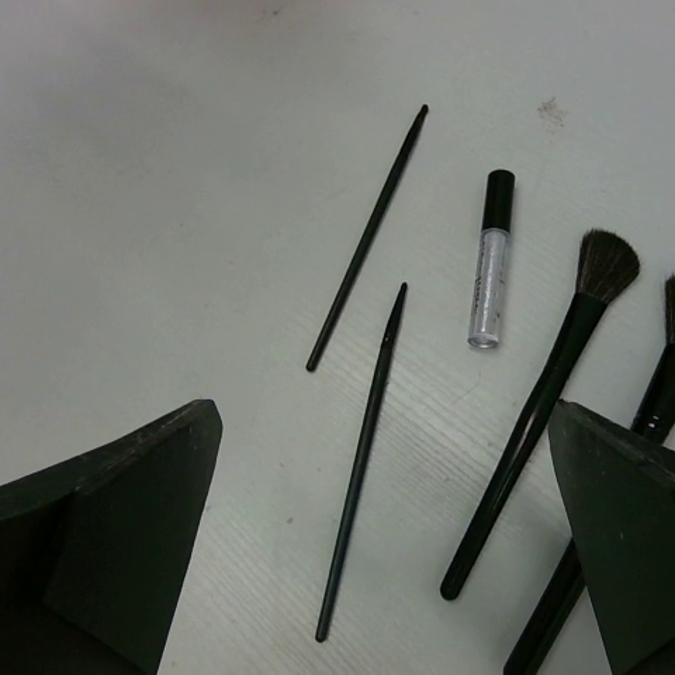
From the middle of the image, which direction, right or left, should a sideways sweep go so that it meets the black cap at <499, 193> on its way to the border?
=> Right.
Suppose the black cap at <499, 193> gets flicked horizontally so it crosses the whole picture before leaving. Does it go left or right?
=> Left.
